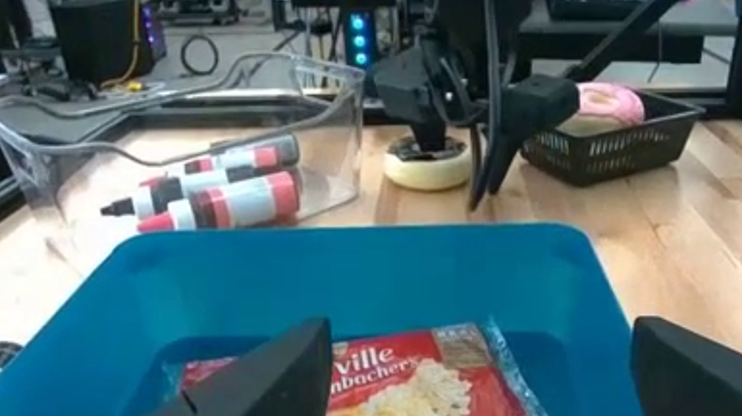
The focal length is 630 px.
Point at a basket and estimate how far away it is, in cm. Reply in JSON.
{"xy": [608, 139], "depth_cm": 54.8}
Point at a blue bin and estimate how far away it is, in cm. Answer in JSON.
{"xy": [137, 312], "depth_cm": 34.5}
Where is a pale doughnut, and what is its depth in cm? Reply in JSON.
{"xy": [428, 168], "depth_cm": 54.7}
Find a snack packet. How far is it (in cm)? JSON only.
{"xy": [388, 403], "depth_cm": 29.0}
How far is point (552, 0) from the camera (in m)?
0.994
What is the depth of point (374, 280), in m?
0.354
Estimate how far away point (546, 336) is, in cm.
36.1
